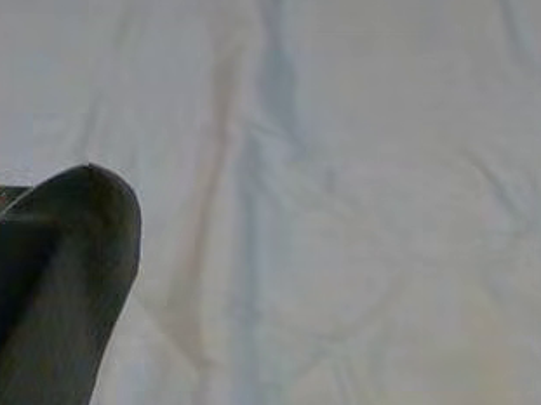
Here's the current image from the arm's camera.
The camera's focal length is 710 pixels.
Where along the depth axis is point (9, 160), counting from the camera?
14.2 inches
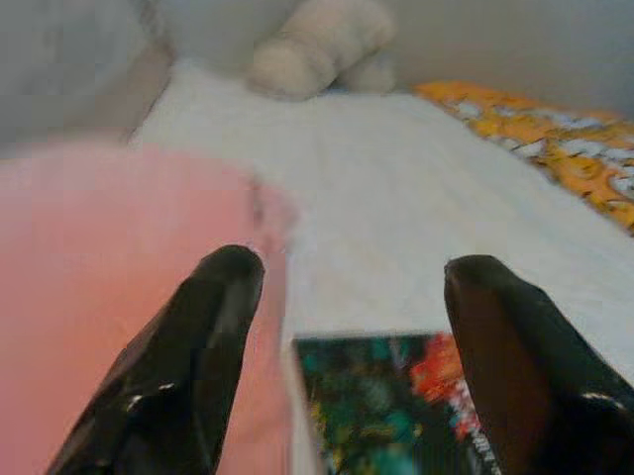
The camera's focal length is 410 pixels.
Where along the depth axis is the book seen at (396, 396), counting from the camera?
11.9 inches
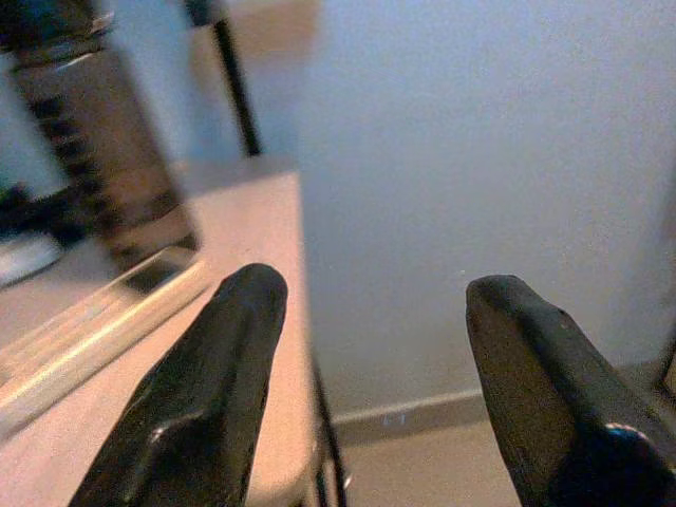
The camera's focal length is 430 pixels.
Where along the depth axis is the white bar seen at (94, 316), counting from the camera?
10.4 inches
